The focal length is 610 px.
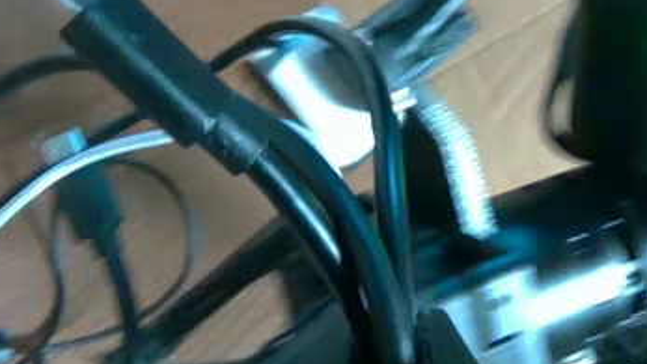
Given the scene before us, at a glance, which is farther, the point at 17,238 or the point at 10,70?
the point at 10,70

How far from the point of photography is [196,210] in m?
0.534

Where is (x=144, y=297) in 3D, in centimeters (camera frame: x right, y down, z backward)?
(-12.6, 8.1, -45.8)

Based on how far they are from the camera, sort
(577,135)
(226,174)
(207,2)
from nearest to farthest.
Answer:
(577,135) < (226,174) < (207,2)

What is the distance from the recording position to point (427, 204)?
167 mm

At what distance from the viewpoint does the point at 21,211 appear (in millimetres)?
414

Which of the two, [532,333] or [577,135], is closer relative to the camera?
[532,333]

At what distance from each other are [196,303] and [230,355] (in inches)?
11.97

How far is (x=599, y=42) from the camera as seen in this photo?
0.165 metres

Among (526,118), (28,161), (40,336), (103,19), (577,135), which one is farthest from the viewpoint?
(526,118)

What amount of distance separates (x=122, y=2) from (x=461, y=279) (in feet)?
0.315

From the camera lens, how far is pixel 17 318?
1.267 feet

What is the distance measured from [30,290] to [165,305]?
98 mm

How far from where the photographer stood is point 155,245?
0.486 metres

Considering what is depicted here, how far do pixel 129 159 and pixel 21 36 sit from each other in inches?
4.69

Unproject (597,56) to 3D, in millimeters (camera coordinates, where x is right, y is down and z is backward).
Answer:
(80, -37, -168)

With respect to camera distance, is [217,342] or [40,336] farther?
[217,342]

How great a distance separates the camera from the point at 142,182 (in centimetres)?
50.0

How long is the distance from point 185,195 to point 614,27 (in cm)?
42.3

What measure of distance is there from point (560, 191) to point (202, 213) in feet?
1.305

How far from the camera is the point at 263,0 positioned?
0.769 m

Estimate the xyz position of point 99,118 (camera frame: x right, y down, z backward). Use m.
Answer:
(-0.174, -0.051, -0.493)

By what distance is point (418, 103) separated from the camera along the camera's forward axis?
163 mm
